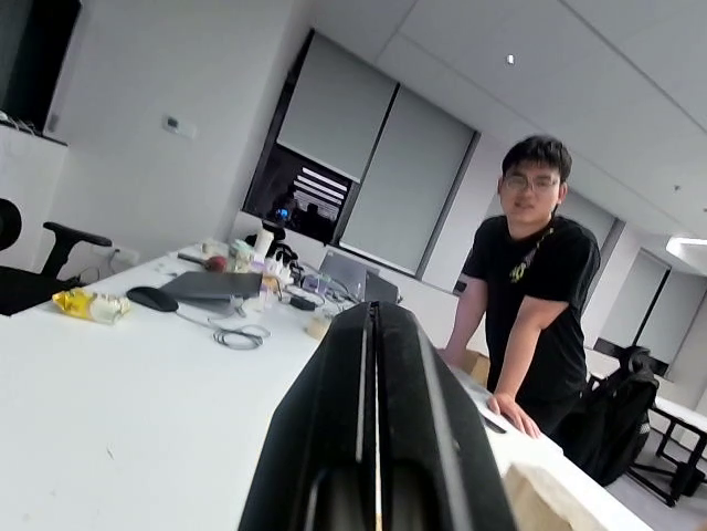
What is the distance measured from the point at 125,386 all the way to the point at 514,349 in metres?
0.94

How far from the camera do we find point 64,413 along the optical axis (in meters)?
0.36

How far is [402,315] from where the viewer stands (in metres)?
0.08

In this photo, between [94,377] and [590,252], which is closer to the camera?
[94,377]

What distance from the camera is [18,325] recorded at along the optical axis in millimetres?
467

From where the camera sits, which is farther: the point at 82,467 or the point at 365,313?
the point at 82,467

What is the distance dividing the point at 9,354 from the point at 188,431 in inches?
9.45

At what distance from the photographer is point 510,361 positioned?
0.99m

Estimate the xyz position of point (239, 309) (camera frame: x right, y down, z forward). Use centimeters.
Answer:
(-34.8, 5.8, 92.1)

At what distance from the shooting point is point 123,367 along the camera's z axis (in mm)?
477

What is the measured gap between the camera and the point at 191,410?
1.464 ft

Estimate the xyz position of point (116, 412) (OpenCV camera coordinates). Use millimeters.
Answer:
(-290, 144, 391)

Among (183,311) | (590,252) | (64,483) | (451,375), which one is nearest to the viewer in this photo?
(451,375)

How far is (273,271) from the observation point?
1.48 meters

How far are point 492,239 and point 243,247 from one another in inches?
33.86

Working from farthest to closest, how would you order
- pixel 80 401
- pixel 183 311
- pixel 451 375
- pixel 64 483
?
pixel 183 311 > pixel 80 401 > pixel 64 483 > pixel 451 375

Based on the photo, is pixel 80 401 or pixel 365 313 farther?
pixel 80 401

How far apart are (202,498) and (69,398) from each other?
0.20m

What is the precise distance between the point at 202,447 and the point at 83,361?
0.22m

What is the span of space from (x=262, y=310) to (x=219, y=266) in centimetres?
29.4

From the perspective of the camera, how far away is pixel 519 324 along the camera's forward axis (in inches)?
39.64

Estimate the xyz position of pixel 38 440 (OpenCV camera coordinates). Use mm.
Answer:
(-310, 144, 313)

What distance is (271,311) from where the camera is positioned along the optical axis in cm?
104.9
